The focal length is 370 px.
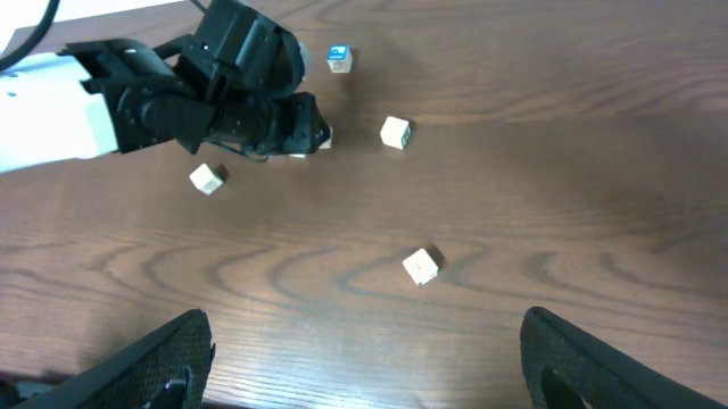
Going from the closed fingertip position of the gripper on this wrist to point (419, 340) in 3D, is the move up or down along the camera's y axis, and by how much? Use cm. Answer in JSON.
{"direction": "down", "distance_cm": 12.5}

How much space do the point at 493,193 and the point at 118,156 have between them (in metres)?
0.628

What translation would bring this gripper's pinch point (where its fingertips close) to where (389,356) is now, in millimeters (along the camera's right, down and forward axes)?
(34, 144, 335)

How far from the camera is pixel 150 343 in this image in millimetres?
73

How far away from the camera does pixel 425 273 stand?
0.427m

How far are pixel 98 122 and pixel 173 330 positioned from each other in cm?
23.5

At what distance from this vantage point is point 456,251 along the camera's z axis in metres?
0.454

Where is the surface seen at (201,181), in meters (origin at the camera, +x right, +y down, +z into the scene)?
(-0.237, -0.032, 0.549)

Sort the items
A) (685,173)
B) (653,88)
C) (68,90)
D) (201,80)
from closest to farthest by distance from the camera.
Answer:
(68,90), (201,80), (685,173), (653,88)

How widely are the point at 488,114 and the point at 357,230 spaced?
242 millimetres

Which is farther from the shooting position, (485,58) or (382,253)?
(485,58)

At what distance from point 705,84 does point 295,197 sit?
54.7cm

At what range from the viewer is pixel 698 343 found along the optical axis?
14.39 inches

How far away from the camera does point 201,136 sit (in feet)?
1.019

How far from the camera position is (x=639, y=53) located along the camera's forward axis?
489mm

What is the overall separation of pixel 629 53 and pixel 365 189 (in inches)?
15.74

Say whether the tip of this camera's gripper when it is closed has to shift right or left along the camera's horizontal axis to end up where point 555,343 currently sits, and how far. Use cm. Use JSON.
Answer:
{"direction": "right", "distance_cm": 4.1}

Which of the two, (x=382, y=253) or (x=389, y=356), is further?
(x=382, y=253)

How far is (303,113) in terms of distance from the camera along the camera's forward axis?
41.8 cm

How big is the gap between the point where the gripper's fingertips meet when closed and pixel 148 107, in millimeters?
251

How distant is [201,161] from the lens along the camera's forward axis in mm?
600

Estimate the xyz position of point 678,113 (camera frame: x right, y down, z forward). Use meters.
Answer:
(0.391, -0.110, 0.449)

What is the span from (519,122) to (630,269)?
0.726 feet

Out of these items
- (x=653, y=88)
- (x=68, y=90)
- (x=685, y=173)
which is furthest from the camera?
(x=653, y=88)

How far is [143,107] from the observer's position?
0.865 ft

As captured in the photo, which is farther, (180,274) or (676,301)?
(180,274)

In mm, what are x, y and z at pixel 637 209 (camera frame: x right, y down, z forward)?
(320, 8, 422)
